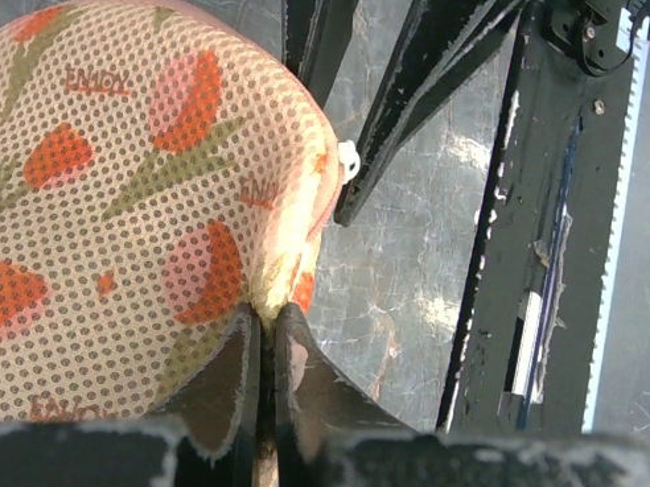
At what distance from the camera does the spot at (628, 155) appear?
18 in
Of the spot at (205, 38) and the spot at (407, 209), which has the smaller depth?
the spot at (205, 38)
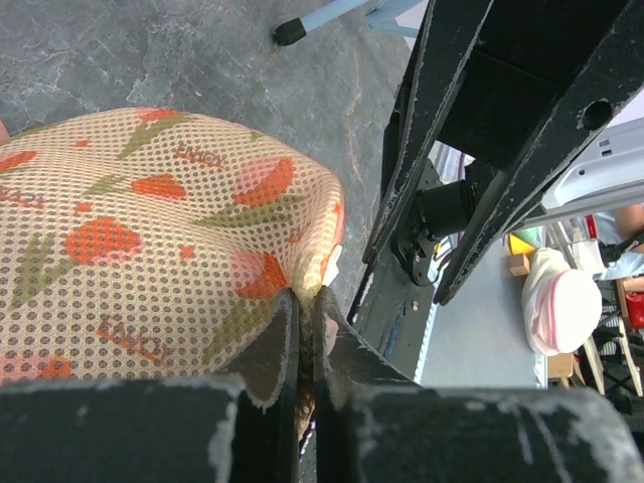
At what distance from the camera does the spot at (628, 96) appear?
5 in
Of the spot at (454, 140) and the spot at (271, 264), which has the smaller depth?
the spot at (271, 264)
